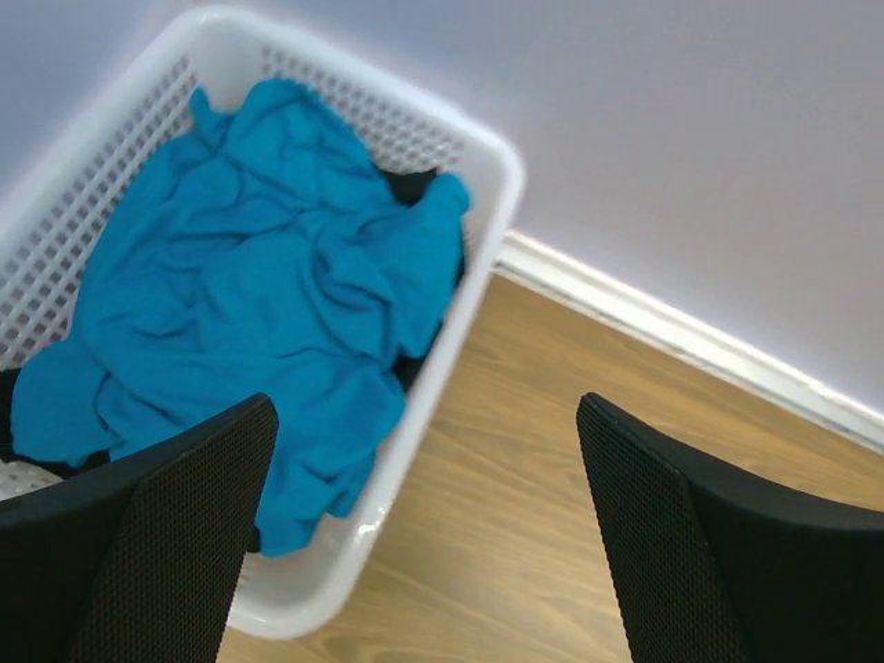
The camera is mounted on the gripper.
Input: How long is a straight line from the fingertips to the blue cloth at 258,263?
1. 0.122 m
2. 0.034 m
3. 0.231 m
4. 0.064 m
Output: 3
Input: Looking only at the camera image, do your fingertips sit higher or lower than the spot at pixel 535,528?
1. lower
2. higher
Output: 2
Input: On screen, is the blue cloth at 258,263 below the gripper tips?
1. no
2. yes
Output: 1
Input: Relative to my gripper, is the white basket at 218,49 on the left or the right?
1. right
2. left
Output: 2
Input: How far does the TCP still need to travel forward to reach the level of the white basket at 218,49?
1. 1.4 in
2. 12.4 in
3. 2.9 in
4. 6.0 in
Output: 2
